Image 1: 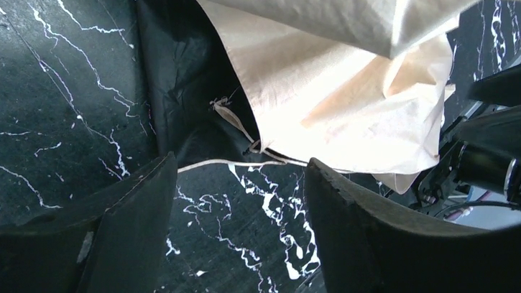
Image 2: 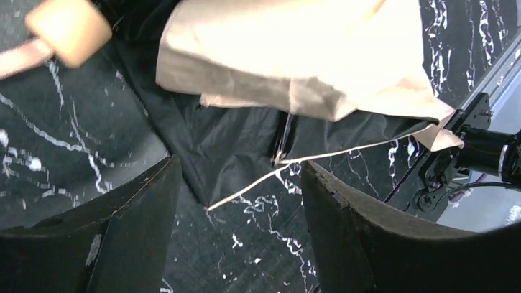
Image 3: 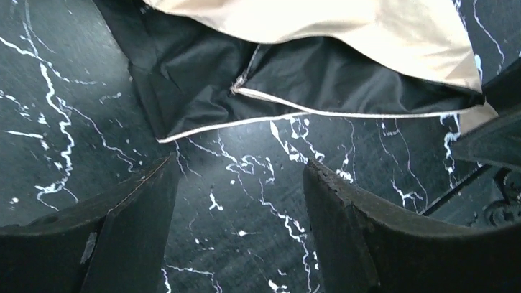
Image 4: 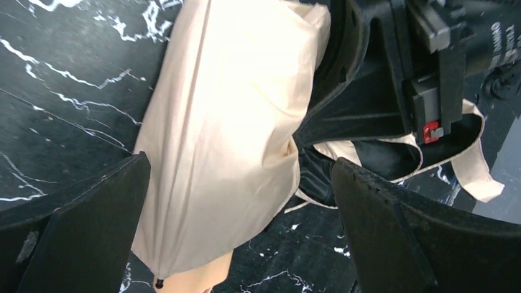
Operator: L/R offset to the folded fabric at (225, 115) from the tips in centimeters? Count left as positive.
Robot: 0.6
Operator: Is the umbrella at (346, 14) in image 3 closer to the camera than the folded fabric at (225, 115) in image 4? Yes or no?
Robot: no
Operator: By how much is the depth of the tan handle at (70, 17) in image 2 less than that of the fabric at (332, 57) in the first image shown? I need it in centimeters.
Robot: 3.7
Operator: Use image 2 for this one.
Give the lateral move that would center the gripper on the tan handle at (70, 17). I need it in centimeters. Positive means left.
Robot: 6.7
